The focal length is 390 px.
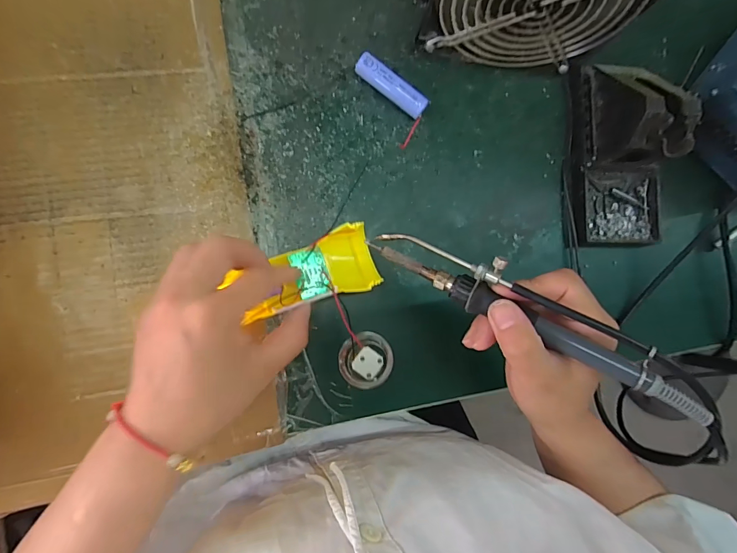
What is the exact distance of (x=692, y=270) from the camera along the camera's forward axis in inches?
15.08

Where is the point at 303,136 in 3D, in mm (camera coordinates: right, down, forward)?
(-53, -114, 322)

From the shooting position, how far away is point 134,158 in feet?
0.970

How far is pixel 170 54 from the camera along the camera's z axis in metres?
0.300

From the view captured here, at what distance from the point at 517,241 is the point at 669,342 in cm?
22.2

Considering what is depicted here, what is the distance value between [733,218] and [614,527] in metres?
0.286

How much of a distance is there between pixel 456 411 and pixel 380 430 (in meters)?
0.148

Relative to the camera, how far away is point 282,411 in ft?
1.017

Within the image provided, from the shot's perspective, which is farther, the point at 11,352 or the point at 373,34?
the point at 373,34

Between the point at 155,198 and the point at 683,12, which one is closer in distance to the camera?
the point at 155,198

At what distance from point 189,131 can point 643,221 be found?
387 millimetres

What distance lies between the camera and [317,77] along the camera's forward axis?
32.3 centimetres

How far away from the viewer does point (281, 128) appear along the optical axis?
0.319 metres

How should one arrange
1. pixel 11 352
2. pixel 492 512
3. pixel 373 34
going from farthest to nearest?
pixel 373 34 → pixel 11 352 → pixel 492 512

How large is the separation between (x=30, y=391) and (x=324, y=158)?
276mm

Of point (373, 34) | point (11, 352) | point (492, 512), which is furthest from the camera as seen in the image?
point (373, 34)

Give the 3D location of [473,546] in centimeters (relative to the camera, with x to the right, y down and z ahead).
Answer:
(5.4, 14.0, 20.4)

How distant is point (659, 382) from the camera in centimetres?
20.8

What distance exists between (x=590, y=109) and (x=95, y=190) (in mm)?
399

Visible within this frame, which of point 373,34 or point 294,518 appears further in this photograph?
point 373,34

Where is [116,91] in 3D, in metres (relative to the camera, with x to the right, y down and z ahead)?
(-0.188, -0.138, 0.294)

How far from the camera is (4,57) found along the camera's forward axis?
0.282 meters

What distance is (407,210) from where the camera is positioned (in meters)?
0.333
